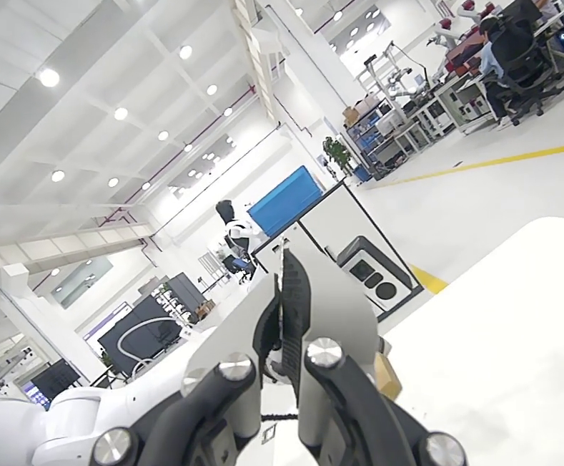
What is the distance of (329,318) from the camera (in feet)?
0.344

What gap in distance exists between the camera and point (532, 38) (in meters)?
3.875

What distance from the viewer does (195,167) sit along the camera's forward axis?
706.2 cm

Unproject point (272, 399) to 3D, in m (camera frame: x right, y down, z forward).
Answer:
(-0.080, 1.414, 2.801)

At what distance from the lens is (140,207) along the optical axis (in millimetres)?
7395

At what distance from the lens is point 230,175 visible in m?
7.110

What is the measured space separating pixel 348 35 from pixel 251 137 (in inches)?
102.47

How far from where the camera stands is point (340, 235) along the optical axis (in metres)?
2.149

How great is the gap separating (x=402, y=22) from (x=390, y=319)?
656.5cm

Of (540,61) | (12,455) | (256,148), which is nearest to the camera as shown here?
(12,455)

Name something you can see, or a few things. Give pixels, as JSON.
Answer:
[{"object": "padlock", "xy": [389, 376]}]

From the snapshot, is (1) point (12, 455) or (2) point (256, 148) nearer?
(1) point (12, 455)

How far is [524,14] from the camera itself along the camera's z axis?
392.5cm

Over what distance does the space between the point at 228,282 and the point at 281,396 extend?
4227 mm

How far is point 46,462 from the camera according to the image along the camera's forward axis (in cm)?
38.0

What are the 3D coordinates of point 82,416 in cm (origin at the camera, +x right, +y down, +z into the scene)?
(-27.9, 25.4, 42.7)
